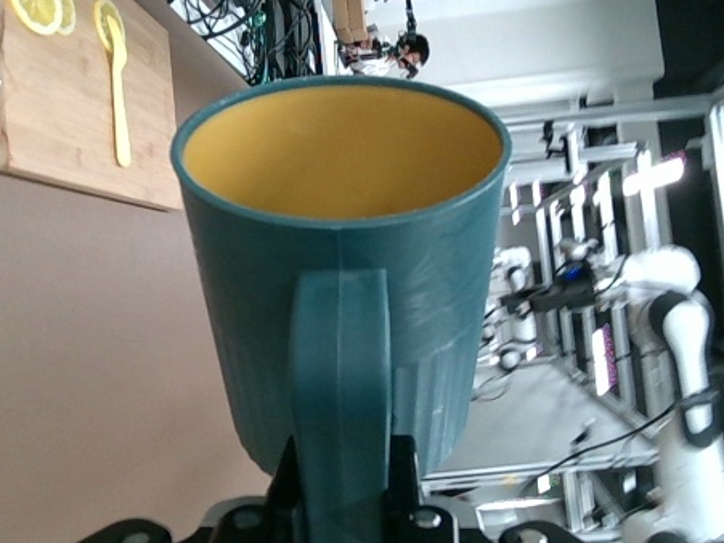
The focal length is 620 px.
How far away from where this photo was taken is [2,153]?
1.592ft

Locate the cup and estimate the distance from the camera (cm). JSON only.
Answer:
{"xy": [352, 246], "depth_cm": 11.8}

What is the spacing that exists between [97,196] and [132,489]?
0.304m

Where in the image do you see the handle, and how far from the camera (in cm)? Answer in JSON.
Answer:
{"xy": [339, 389], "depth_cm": 10.9}

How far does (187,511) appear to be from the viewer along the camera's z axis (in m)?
0.798

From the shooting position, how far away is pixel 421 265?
124 millimetres

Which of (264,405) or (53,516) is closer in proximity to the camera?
(264,405)

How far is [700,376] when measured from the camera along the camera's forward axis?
1024 mm

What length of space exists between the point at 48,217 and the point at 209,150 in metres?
0.469

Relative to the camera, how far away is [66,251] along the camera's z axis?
1.906 ft

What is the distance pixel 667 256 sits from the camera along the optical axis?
43.21 inches

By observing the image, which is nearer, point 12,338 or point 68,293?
point 12,338

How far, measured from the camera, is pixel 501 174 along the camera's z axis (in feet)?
0.438

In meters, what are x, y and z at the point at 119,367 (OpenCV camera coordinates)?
(-0.251, 0.098, 0.662)

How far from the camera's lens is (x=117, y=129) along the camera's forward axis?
0.653 meters

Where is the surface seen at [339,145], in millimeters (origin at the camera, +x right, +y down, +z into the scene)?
(-7, -38, 184)

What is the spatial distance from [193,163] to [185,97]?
809 millimetres

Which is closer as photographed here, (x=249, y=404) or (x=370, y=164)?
(x=249, y=404)

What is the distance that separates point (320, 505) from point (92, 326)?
1.802ft
